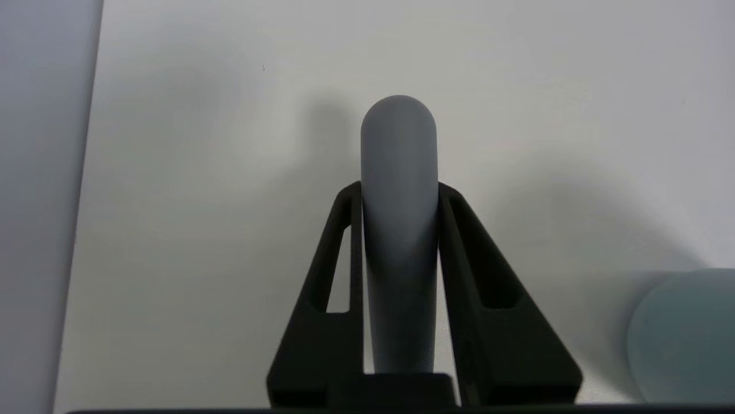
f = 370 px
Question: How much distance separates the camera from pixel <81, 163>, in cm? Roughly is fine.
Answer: 18 cm

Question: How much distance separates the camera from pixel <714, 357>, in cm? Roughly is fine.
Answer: 11 cm

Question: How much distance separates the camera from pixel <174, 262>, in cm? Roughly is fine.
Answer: 17 cm

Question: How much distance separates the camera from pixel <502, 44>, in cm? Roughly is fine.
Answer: 18 cm

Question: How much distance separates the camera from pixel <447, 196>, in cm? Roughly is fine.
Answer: 11 cm

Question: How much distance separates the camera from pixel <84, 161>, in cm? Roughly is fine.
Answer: 18 cm

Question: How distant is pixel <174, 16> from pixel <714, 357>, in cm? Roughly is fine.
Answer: 26 cm

